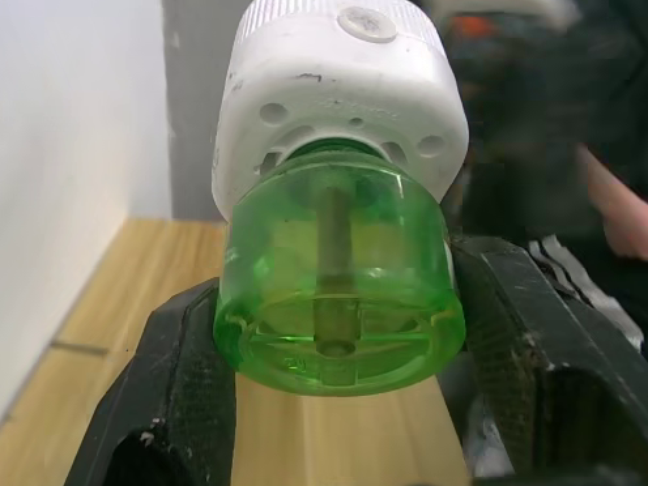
The point at (413, 25) sits 4 in from the camera.
Measured from the camera, the point at (220, 362) is 3 in away.
The point at (403, 48) sits 4 in from the camera.
The camera is separated from the point at (97, 294) by 17 in.
